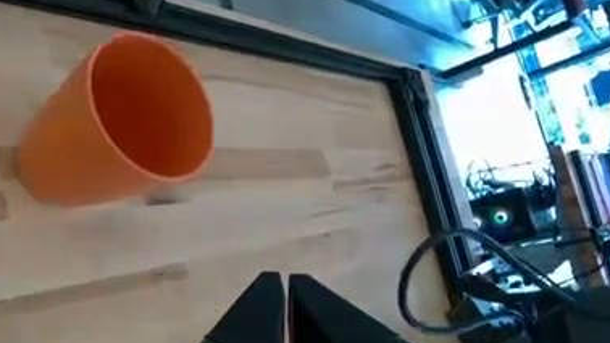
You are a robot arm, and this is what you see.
Q: Estimate how far from the lens pixel (x=504, y=332) is.
A: The camera is 488 mm from pixel (x=504, y=332).
Q: Can you tell how far pixel (x=228, y=115) is from the camera?
A: Roughly 457 mm.
Q: Estimate how far pixel (x=502, y=197) lies from pixel (x=504, y=332) in the physical scene.
A: 1958 mm
Q: How far off is pixel (x=523, y=82) from whoever took this picture?
A: Close to 3881 mm.
Q: What distance separates pixel (x=502, y=197) from the camera?
A: Its depth is about 2334 mm.
Q: Need depth of pixel (x=163, y=260) from the camera.
A: I'd estimate 354 mm.
Q: Is pixel (x=92, y=279) set back farther from the camera than pixel (x=430, y=111)? Reply YES or NO.
A: NO
